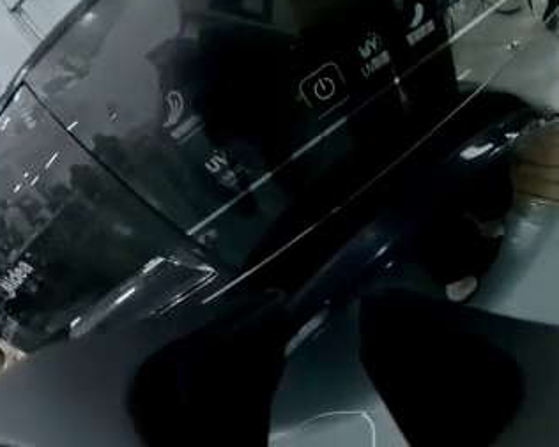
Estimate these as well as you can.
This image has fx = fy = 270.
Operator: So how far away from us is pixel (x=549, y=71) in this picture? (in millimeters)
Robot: Around 137 millimeters.
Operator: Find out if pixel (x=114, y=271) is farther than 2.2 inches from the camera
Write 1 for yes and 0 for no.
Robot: 1
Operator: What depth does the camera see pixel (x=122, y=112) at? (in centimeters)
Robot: Around 8.4 centimeters.
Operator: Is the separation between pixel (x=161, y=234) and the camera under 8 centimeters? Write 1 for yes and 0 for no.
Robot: 0
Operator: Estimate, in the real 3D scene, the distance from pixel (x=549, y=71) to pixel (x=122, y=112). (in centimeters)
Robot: Around 31.1 centimeters.
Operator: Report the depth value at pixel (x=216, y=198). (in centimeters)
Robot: Around 11.5 centimeters.
